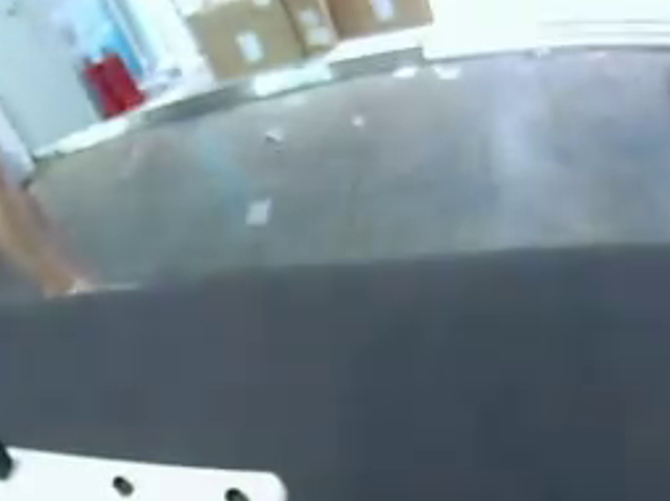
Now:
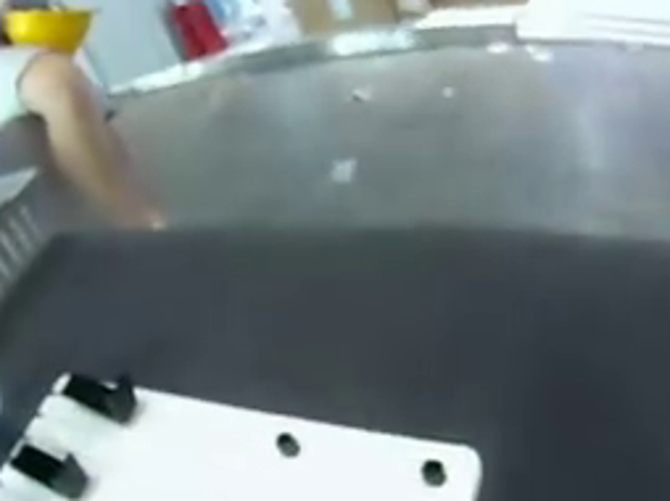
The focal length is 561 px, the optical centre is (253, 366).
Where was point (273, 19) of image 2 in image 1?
[187, 68]
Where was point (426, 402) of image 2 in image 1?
[244, 437]
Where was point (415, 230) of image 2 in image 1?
[251, 278]
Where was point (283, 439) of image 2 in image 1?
[118, 481]
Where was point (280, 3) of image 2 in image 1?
[193, 52]
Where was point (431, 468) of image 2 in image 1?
[238, 497]
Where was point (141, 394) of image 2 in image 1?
[15, 453]
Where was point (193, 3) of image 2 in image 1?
[109, 60]
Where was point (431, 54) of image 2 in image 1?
[341, 85]
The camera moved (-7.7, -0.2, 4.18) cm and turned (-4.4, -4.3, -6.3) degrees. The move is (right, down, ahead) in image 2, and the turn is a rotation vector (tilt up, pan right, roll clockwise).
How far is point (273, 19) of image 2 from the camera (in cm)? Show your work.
Match in image 1: (187, 68)
Lens distortion: too large to triangulate
Depth by eye ≈ 299.0 cm
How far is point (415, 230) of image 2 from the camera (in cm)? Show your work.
Match in image 1: (251, 278)
Lens distortion: too large to triangulate
Depth by eye ≈ 38.6 cm
